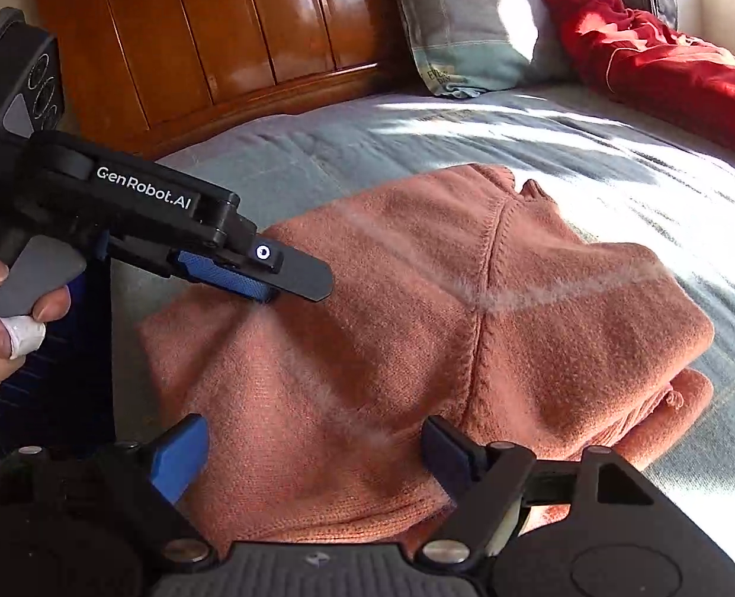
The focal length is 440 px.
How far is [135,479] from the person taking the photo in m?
0.071

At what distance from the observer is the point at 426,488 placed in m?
0.130

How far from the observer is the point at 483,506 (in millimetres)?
71

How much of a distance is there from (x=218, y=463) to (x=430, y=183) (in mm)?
244

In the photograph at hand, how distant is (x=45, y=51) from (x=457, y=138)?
0.502 m

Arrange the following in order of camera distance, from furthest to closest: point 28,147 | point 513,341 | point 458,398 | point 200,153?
point 200,153, point 513,341, point 458,398, point 28,147

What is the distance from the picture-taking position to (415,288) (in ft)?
0.716

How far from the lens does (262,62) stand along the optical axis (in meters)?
0.718

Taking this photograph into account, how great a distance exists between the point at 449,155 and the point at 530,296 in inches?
13.07

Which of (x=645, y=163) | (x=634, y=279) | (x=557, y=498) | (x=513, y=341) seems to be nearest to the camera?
(x=557, y=498)

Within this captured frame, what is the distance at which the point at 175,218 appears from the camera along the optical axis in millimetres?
128

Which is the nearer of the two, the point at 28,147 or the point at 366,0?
the point at 28,147

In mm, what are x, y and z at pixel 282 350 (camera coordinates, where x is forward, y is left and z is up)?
(200, 39, -24)

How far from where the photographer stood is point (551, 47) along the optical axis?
2.573ft

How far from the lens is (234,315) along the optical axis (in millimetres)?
224

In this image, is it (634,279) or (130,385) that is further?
(130,385)

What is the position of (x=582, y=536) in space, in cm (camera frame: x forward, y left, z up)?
(5.8, -3.6, -3.8)

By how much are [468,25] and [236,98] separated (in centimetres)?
46.4

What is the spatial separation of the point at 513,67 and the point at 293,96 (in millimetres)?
448

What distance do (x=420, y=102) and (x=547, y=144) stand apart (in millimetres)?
287

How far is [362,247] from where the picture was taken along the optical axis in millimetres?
251

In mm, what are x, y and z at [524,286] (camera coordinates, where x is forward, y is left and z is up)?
(214, -80, 7)
